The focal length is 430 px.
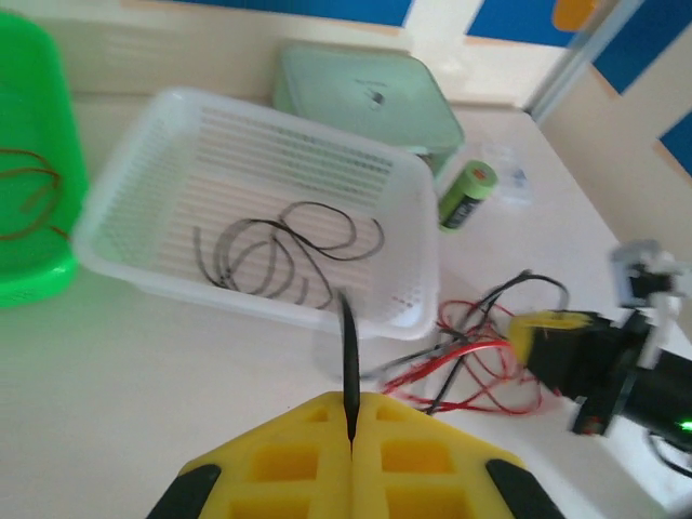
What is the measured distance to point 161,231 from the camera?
49.8 cm

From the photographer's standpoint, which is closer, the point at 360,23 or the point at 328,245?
the point at 328,245

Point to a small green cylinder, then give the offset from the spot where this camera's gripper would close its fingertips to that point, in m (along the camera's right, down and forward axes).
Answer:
(467, 194), offset (0.163, -0.123, 0.484)

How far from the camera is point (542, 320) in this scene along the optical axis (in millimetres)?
346

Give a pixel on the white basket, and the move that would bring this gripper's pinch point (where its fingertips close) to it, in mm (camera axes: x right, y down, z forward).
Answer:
[131,184], offset (-225, -112, 344)

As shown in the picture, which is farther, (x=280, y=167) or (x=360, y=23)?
(x=360, y=23)

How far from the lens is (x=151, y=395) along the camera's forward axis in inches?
16.24

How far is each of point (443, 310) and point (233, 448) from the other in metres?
0.52

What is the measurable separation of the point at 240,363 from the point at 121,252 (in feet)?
0.55

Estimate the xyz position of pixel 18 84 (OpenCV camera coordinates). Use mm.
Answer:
(-409, -217, 526)

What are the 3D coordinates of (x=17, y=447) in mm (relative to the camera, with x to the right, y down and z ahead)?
(-282, 161, 362)

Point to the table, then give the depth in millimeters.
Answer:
(163, 369), 428 millimeters

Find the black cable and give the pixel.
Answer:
(292, 231)

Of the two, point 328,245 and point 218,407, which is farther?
point 328,245

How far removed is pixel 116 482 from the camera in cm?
36.7

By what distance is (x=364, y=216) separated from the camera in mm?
603

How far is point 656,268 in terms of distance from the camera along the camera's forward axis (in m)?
0.27

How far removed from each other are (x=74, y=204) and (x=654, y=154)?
88.7 cm

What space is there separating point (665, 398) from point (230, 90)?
2.216 ft

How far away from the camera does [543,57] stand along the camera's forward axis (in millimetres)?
834

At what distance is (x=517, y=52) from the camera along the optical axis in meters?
0.80
